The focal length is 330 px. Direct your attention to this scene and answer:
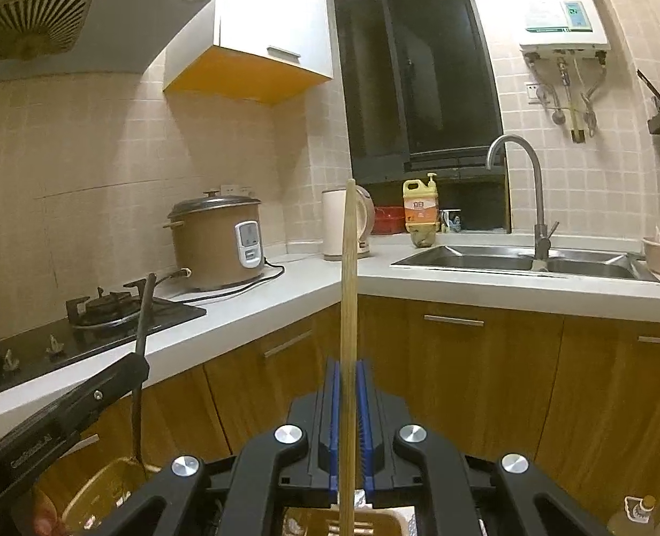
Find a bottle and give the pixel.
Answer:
[637, 521]

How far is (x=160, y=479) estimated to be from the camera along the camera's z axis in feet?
0.181

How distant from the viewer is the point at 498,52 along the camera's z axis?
951 millimetres

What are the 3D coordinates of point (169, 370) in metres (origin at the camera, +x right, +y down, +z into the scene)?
(-0.258, 0.158, 0.460)

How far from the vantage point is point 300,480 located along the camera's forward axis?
2.56 inches

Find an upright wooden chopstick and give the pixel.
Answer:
(349, 275)

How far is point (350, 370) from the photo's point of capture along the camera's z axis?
4.37 inches

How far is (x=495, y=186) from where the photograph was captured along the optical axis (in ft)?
3.782

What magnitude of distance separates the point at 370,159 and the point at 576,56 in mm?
1027

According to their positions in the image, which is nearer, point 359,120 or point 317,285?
point 317,285

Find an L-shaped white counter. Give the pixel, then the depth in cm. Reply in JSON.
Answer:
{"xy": [265, 307], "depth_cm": 62.9}

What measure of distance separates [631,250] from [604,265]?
9.33 inches

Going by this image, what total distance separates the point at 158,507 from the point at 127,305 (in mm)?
714

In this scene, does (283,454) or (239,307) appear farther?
(239,307)

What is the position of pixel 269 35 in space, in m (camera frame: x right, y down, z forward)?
(-0.209, -0.771, 0.876)

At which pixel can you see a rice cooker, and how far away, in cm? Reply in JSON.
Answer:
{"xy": [217, 238], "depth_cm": 81.1}

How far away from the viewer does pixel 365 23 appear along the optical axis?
1.346m

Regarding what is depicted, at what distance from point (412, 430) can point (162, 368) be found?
48.6 cm

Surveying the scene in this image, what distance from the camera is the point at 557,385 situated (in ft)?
1.844

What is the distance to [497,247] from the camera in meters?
1.054

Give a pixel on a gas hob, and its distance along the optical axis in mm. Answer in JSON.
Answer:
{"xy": [99, 318], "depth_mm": 592}

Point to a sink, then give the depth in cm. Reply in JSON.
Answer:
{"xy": [522, 259], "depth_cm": 90.3}
